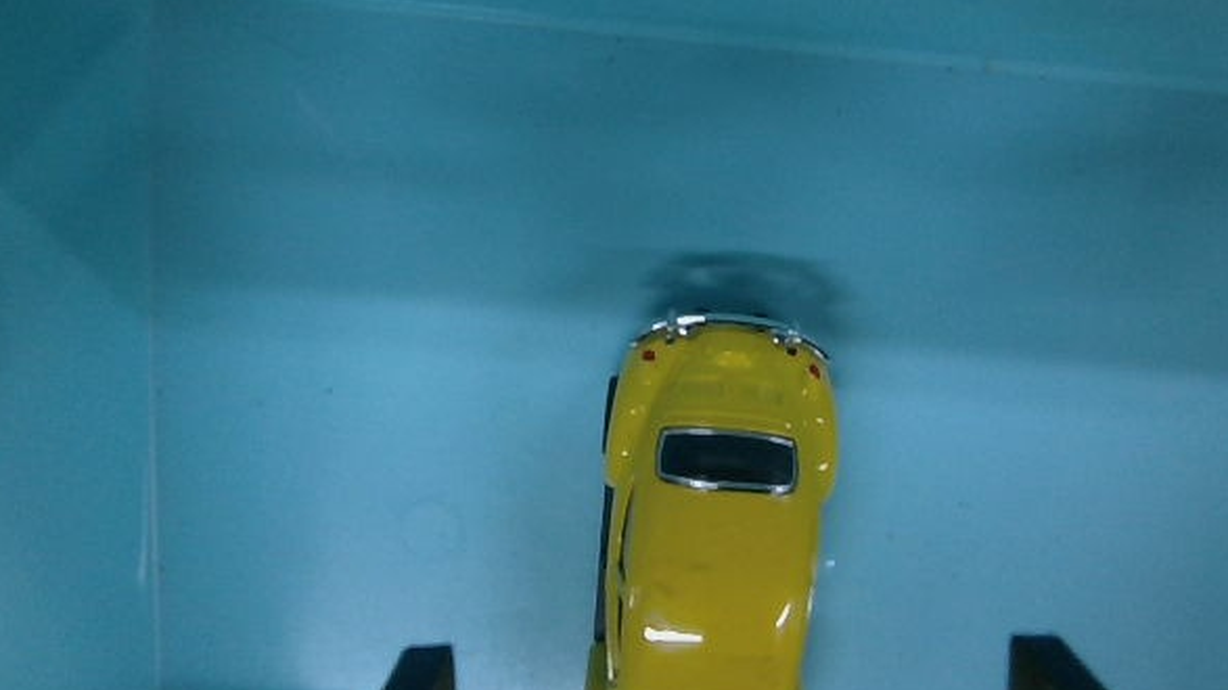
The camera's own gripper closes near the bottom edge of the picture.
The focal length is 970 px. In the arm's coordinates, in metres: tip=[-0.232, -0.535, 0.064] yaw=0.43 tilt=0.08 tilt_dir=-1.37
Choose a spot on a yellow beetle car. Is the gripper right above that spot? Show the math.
Yellow beetle car: at (712, 580)
Spot straight below the gripper: (722, 609)
Offset right in the picture ≈ -0.002 m
Offset up in the picture ≈ 0.005 m
Picture right, in the arm's axes = (cos(yaw), sin(yaw)) = (cos(0.43), sin(0.43)) = (0.909, 0.417)
Picture up, in the arm's axes = (-sin(yaw), cos(yaw)) = (-0.417, 0.909)
Move = offset right · picture right + offset up · picture up = -0.002 · (0.909, 0.417) + 0.005 · (-0.417, 0.909) = (-0.004, 0.004) m
New position = tip + move = (-0.232, -0.535) + (-0.004, 0.004) = (-0.236, -0.531) m
Distance to move = √((-0.004)² + 0.004²) = 0.006 m
Lined up (within 0.02 m)? 0.006 < 0.02, so yes
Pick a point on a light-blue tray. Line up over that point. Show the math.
Light-blue tray: at (360, 444)
Spot straight below the gripper: (722, 609)
Offset right in the picture ≈ -0.079 m
Offset up in the picture ≈ 0.022 m
Picture right, in the arm's axes = (cos(yaw), sin(yaw)) = (cos(0.43), sin(0.43)) = (0.909, 0.417)
Picture up, in the arm's axes = (-sin(yaw), cos(yaw)) = (-0.417, 0.909)
Move = offset right · picture right + offset up · picture up = -0.079 · (0.909, 0.417) + 0.022 · (-0.417, 0.909) = (-0.081, -0.013) m
New position = tip + move = (-0.232, -0.535) + (-0.081, -0.013) = (-0.313, -0.548) m
Distance to move = √((-0.081)² + (-0.013)²) = 0.082 m
Lined up to begin with (within 0.02 m)? 0.082 ≥ 0.02, so no
